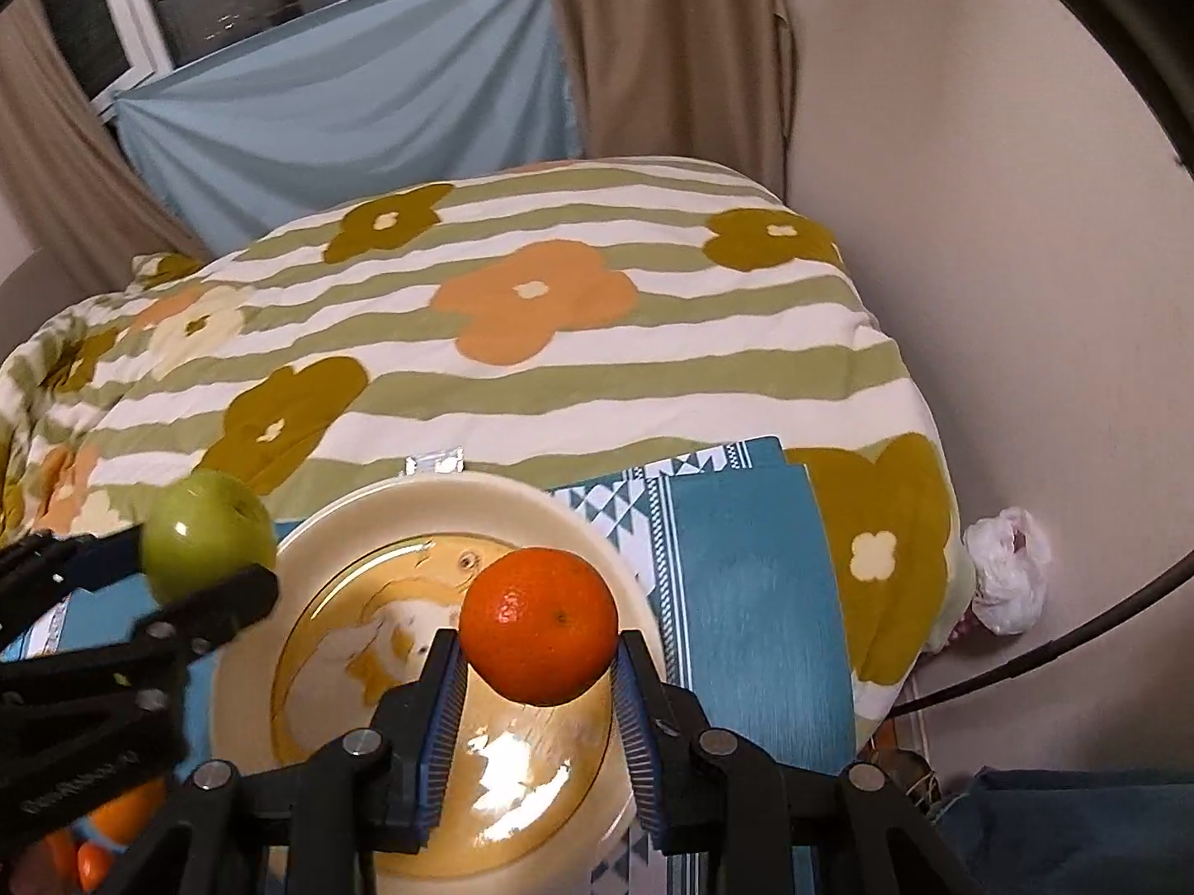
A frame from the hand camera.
**Question:** Estimate the camera's range to the orange mandarin. I need it in centimetres. A rough figure will do.
**Answer:** 10

**Question:** How wide must the gripper open to fit around the orange mandarin in centimetres? A rough figure will do.
**Answer:** 3

**Question:** What's the as-the-crow-flies distance from the orange mandarin near (541, 624) to the blue cloth near (748, 615) in centimetres? A rough figure will do.
**Answer:** 14

